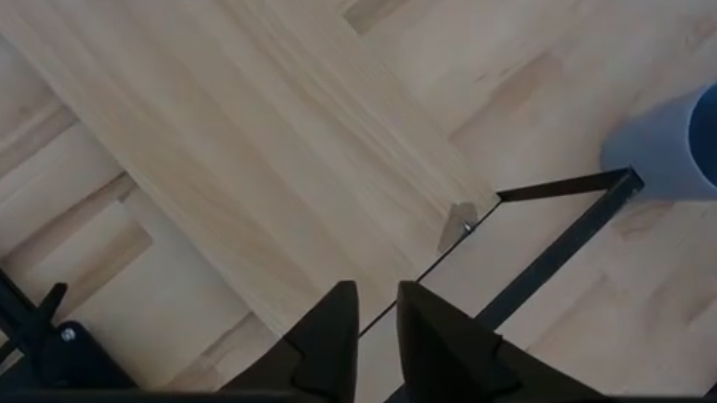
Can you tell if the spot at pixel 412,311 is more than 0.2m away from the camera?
No.
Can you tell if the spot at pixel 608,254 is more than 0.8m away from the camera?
No.
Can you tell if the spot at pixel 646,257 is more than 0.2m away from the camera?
Yes.
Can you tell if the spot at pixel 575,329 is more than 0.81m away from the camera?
No.
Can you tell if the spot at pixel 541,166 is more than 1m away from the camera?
No.
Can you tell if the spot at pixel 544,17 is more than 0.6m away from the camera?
No.
